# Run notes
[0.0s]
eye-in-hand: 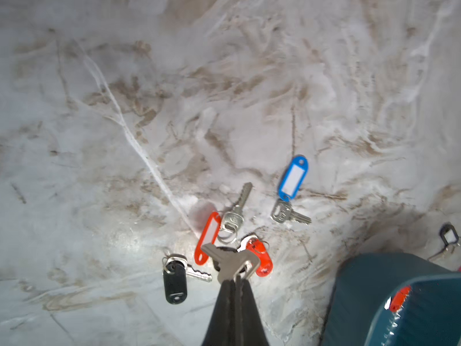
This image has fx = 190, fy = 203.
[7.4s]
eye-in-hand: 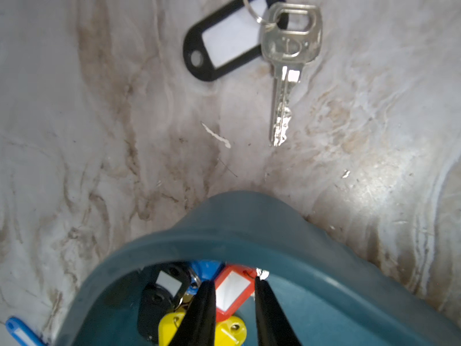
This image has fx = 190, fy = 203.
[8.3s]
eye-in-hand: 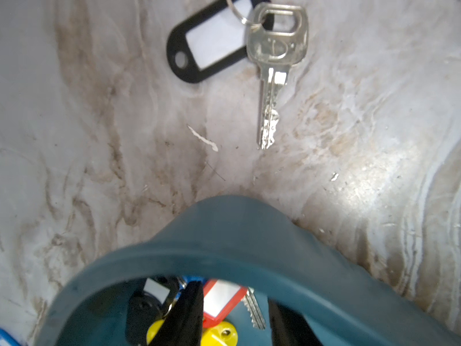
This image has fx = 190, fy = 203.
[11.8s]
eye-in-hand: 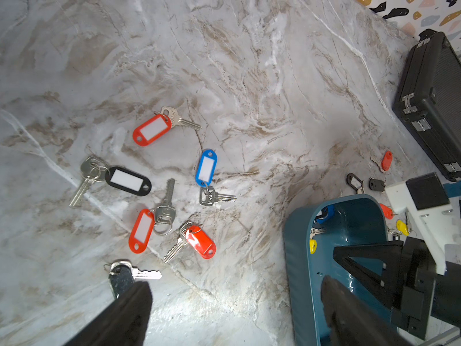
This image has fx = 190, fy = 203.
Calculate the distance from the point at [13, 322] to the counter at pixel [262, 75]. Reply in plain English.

Somewhere around 39.5 cm.

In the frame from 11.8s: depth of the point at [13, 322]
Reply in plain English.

Its depth is about 18.0 cm.

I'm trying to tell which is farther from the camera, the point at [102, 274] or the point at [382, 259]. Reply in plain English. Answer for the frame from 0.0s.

The point at [382, 259] lies farther out.

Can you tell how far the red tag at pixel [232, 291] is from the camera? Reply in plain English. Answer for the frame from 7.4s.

Depth: 11.4 cm.

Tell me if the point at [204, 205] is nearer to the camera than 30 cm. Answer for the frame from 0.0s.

yes

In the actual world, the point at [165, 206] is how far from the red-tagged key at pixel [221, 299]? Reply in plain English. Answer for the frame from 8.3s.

Straight line: 6.0 cm.

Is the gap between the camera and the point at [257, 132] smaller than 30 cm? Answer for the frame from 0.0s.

yes

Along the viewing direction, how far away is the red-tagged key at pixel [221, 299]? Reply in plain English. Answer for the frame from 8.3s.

The depth is 11.2 cm.

